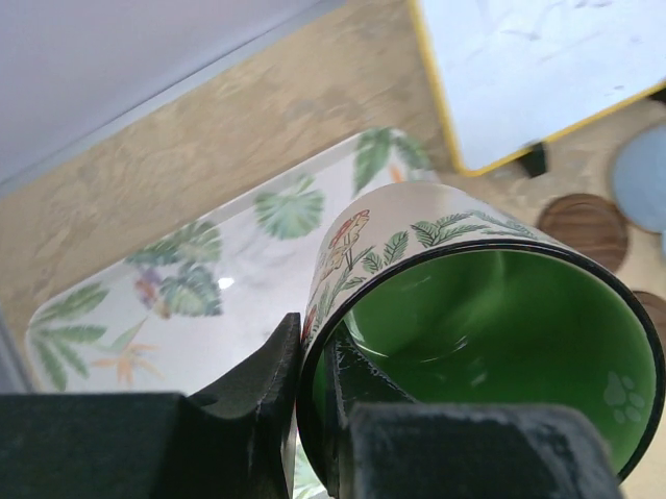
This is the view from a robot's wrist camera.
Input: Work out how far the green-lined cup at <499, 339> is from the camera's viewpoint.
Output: ~184 millimetres
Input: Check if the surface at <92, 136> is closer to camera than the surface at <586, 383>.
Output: no
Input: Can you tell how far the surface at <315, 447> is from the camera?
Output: ~47 millimetres
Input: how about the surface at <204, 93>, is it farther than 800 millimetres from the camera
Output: no
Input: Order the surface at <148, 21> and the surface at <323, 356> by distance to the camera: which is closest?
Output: the surface at <323, 356>
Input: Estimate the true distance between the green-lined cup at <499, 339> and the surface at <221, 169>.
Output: ~336 millimetres
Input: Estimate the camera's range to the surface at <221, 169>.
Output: ~428 millimetres
